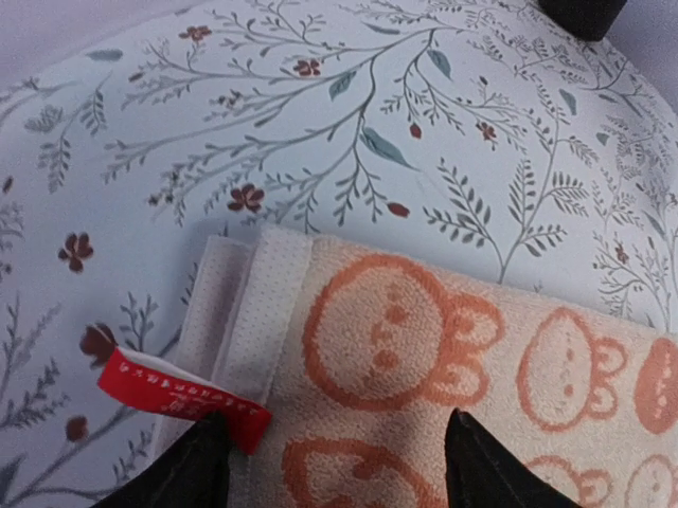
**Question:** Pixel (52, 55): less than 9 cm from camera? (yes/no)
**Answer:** no

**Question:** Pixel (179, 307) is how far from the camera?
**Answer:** The depth at pixel (179, 307) is 11.9 cm.

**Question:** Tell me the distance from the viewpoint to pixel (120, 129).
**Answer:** The distance between the camera and pixel (120, 129) comes out to 14.5 cm.

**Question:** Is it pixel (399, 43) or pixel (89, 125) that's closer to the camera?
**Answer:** Of pixel (399, 43) and pixel (89, 125), nearest the camera position is pixel (89, 125).

